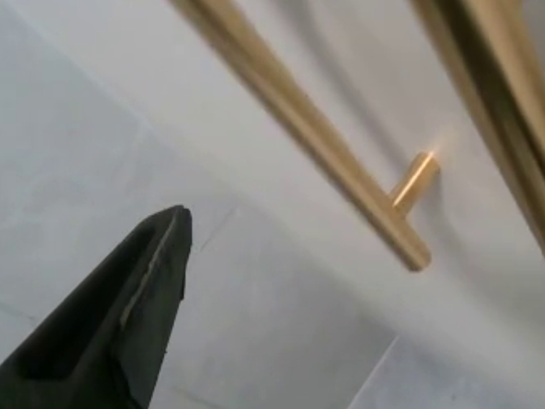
I'd like the distance from the camera to point x=232, y=344. A rough figure will do. Roughly 617 mm from the viewpoint.
I'd like the distance from the camera to point x=251, y=286. A rough figure will do. Roughly 616 mm from the viewpoint.
I'd like the distance from the camera to point x=194, y=365. A rough figure will do. Roughly 602 mm from the viewpoint.
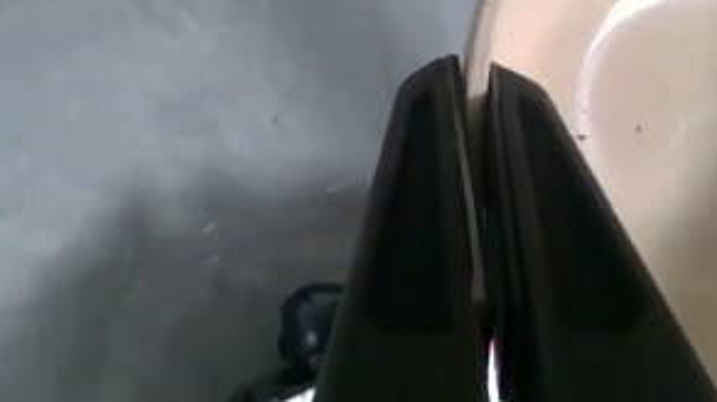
I'd like the distance from the camera to point x=101, y=72. A rough figure will do. Roughly 676 mm from the viewpoint.
I'd like the distance from the camera to point x=580, y=82. A rough figure will do. Roughly 166 mm from the viewpoint.
I'd like the distance from the camera to point x=499, y=8. A rough figure will do. Roughly 118 mm from the viewpoint.
